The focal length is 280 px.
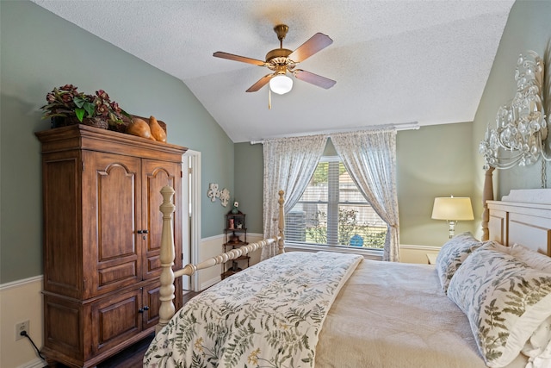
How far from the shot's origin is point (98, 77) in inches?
109

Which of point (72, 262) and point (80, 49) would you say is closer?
point (72, 262)

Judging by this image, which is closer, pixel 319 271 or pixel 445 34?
pixel 319 271

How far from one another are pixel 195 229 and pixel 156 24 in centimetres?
258

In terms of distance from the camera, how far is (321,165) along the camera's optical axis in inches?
177

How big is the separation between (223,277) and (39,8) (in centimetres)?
385

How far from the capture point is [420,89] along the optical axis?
336cm

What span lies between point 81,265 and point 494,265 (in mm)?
2579

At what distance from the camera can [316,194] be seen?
4.55 m

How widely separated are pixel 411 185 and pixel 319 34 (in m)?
2.75

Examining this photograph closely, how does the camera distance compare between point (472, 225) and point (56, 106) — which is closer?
point (56, 106)

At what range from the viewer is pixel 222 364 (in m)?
1.27

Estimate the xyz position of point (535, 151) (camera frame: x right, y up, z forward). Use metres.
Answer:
(1.57, 0.20, 1.69)

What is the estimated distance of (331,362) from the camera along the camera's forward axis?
46.4 inches

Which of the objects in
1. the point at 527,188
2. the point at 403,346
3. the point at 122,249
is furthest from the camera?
the point at 122,249

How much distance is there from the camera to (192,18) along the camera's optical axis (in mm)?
2463

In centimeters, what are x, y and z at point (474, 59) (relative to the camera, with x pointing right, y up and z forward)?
(206, 129, 289)

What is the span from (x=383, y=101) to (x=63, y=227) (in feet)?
11.9

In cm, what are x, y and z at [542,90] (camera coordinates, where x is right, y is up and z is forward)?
(163, 57, 170)

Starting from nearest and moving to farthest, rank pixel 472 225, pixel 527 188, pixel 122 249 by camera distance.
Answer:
pixel 527 188, pixel 122 249, pixel 472 225

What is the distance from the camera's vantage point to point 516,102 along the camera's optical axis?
6.19 feet

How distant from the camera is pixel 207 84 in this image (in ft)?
12.5

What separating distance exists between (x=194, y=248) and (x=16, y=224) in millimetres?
2126
